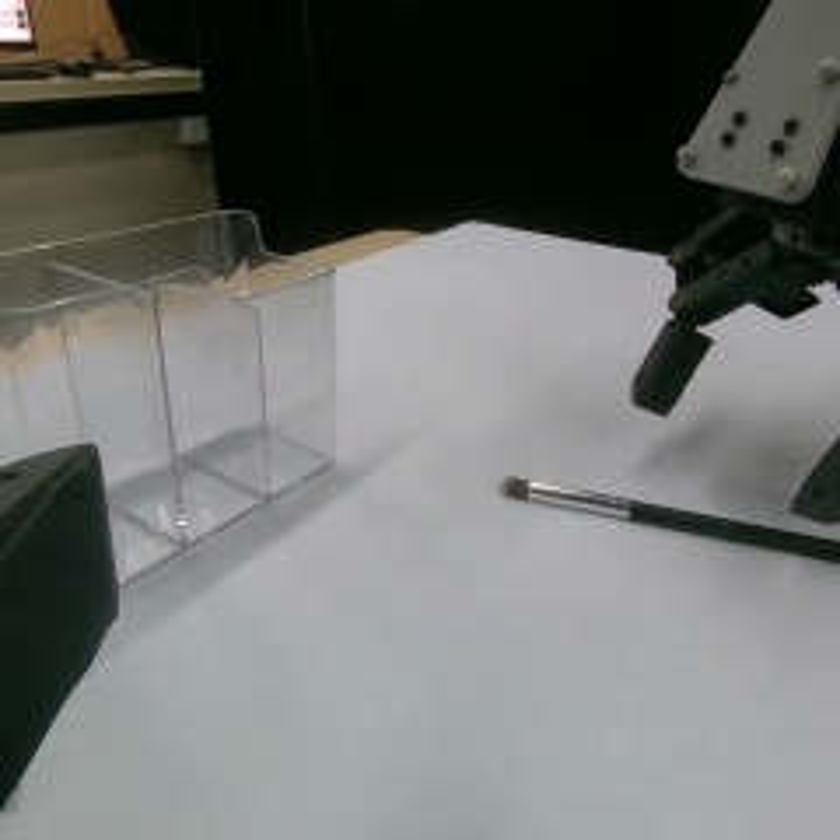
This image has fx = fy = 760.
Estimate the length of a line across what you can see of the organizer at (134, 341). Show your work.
Actual size ≈ 11.8 cm
Edges: (116, 231), (178, 547)
Apparent size = sqrt((178 - 116)^2 + (547 - 231)^2) = 322 px
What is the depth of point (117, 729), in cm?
20.5
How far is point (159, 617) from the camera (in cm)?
24.3
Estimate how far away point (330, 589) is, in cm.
25.8
